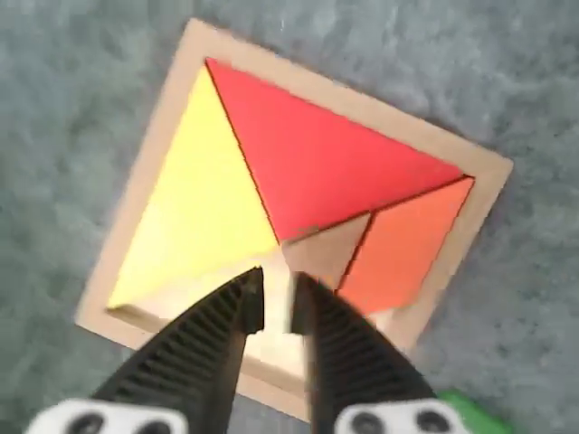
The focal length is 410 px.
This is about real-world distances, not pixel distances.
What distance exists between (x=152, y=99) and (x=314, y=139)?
0.06 metres

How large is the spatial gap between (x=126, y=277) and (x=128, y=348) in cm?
3.7

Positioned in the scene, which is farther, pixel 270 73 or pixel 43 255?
pixel 43 255

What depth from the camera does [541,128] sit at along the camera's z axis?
149 mm

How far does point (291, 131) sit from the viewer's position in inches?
5.70

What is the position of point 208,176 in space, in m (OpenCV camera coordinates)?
(-0.028, -0.013, 0.149)

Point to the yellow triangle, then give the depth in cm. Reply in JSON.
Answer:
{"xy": [194, 200], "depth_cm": 15.1}

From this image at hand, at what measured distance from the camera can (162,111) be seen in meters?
0.15

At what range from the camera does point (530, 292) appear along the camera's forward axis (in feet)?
0.52

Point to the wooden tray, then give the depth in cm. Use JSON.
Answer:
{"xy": [162, 112], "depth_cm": 14.7}

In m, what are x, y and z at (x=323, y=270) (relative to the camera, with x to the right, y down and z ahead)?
(0.014, 0.022, 0.154)

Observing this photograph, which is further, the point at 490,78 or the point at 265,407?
the point at 265,407

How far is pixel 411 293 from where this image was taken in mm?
154

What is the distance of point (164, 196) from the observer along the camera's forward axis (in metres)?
0.15

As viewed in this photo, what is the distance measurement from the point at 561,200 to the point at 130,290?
0.17m

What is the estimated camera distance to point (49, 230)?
0.550ft

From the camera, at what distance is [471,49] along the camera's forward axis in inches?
5.75

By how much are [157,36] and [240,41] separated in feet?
0.11
